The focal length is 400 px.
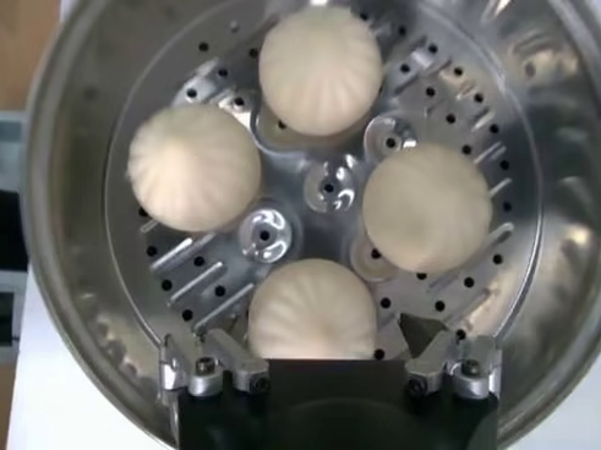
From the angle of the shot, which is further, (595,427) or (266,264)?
(595,427)

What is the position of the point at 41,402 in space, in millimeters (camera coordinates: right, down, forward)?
(-249, 171, 383)

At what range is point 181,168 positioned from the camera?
20.9 cm

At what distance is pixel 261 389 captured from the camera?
5.75 inches

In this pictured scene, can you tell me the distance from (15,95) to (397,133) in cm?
127.8

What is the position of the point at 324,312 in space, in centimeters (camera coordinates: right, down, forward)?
(1.3, 4.5, 20.7)

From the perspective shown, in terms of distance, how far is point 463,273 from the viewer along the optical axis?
0.253 metres

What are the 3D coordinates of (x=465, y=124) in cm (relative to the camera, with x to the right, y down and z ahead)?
(11.0, -6.7, 26.4)

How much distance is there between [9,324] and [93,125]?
0.871 metres

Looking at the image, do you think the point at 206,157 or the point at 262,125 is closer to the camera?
the point at 206,157

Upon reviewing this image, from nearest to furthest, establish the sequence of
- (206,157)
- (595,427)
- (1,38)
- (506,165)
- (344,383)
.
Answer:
(344,383)
(206,157)
(506,165)
(595,427)
(1,38)

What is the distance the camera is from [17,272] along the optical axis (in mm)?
858

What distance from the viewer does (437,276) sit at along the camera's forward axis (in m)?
0.253

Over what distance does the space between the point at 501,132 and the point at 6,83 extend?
1356mm

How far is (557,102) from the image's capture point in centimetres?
22.6

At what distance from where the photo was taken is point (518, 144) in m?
0.260

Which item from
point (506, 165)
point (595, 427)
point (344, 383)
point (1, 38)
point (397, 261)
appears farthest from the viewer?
point (1, 38)

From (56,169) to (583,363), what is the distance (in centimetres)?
26.8

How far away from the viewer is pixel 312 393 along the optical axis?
146mm

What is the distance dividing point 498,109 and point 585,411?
326 millimetres

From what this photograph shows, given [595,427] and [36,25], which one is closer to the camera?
[595,427]

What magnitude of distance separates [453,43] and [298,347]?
0.221 m

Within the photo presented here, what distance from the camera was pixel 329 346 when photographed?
201 mm
